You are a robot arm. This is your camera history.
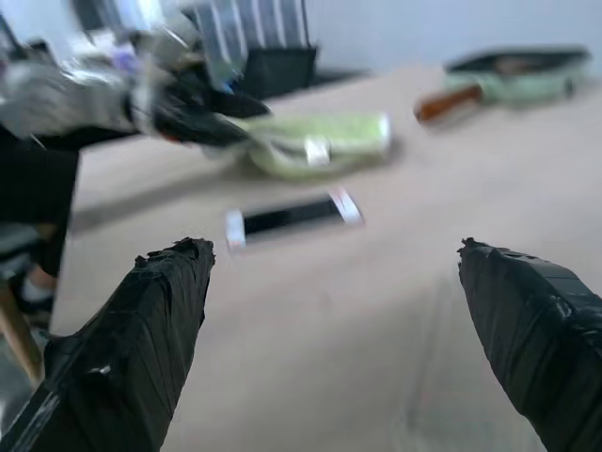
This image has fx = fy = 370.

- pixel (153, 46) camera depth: 34.3 cm
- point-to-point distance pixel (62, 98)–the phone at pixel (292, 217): 26.0 cm
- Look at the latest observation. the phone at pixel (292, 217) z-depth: 34.2 cm
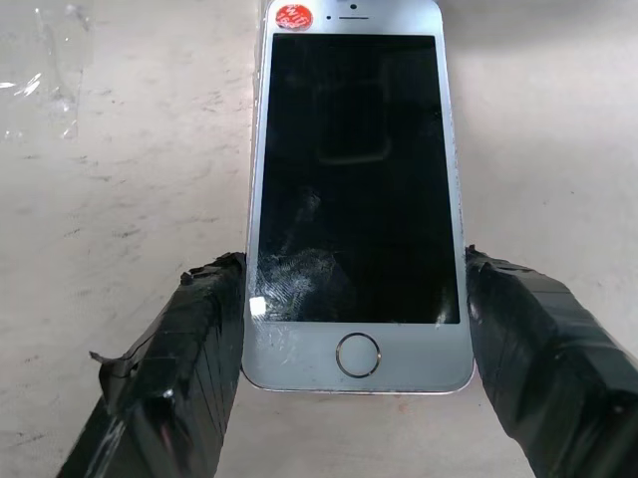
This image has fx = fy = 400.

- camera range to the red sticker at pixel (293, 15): 12.0 cm
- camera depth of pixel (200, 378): 6.4 cm
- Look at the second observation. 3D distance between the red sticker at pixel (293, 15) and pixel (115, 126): 6.6 cm
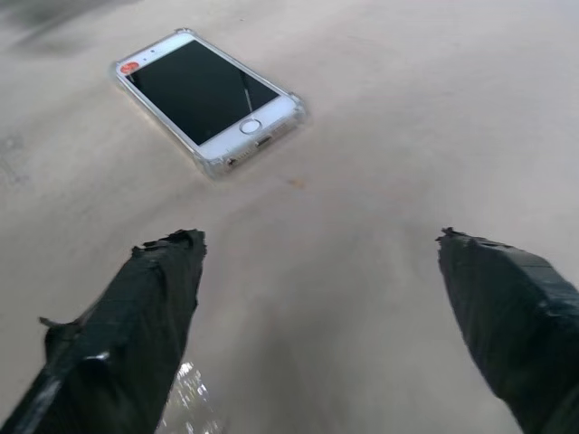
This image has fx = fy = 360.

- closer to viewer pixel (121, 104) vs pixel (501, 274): pixel (501, 274)
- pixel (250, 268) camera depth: 13.1 cm
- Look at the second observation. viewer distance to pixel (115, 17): 13.1 cm
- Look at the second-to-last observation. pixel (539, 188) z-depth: 12.6 cm
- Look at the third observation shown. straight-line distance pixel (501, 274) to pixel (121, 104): 20.9 cm
